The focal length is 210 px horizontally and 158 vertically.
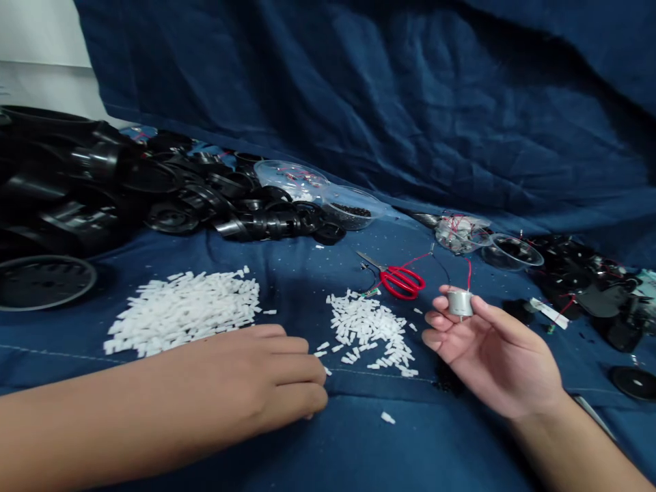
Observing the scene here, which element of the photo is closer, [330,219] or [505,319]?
[505,319]

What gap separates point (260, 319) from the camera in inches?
9.86

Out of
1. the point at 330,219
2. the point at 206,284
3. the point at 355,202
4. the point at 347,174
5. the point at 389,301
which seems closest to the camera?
the point at 206,284

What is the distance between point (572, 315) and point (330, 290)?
56.2 centimetres

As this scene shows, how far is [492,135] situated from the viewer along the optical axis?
34.0 cm

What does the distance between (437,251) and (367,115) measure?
0.393 metres

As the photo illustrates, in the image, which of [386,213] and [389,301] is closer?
[389,301]

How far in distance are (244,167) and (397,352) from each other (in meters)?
0.460

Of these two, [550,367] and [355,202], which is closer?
[550,367]

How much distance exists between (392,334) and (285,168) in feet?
1.781

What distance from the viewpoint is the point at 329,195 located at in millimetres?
525

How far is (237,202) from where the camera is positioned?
13.49 inches

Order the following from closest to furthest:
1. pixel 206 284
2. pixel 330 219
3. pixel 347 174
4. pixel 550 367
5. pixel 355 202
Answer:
pixel 550 367 < pixel 206 284 < pixel 330 219 < pixel 347 174 < pixel 355 202

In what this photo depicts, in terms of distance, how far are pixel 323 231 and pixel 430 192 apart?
30.2 cm

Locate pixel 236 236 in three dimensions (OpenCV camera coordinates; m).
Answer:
(-0.116, -0.017, 0.305)

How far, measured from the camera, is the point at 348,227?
16.51 inches

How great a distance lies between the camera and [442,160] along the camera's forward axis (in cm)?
39.3

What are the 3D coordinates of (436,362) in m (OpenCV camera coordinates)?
(0.136, 0.195, 0.252)

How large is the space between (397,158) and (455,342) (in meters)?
0.417

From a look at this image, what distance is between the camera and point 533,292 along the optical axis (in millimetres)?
424

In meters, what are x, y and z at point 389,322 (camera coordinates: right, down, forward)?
(0.082, 0.137, 0.279)

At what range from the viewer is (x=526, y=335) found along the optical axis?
16.6 cm

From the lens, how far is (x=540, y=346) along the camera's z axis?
0.531ft
